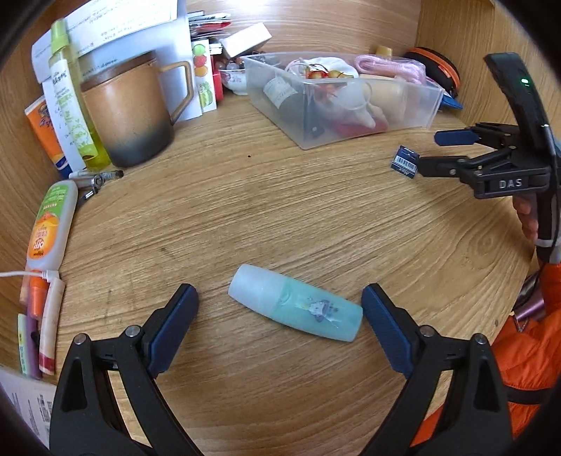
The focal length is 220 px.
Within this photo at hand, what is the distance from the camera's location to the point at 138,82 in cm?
13.1

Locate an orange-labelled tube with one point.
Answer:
(49, 225)

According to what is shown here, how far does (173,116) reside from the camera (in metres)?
0.21

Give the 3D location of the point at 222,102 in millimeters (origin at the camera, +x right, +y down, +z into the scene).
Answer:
(-89, -192, 284)

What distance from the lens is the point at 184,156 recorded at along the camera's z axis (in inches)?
7.79

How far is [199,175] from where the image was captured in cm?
18.0

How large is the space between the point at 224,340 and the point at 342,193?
5.35 inches

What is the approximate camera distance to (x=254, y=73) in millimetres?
209

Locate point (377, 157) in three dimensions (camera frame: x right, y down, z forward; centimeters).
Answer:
(10.1, -7.2, 20.1)

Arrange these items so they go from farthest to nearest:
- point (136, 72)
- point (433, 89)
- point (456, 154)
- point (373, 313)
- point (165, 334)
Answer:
point (456, 154)
point (433, 89)
point (136, 72)
point (373, 313)
point (165, 334)

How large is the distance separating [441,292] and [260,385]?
0.13 metres

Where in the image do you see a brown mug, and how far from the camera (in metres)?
(128, 112), 0.144 metres

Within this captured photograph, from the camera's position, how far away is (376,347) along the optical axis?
0.10 meters

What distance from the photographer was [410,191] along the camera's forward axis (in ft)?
0.57

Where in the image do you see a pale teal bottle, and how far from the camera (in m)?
[296, 302], 0.101 m

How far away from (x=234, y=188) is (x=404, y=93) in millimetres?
224

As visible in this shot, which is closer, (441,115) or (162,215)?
(162,215)

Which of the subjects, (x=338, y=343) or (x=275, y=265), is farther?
(x=275, y=265)

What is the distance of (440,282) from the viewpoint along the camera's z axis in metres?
0.12

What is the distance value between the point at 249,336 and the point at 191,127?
0.811 feet
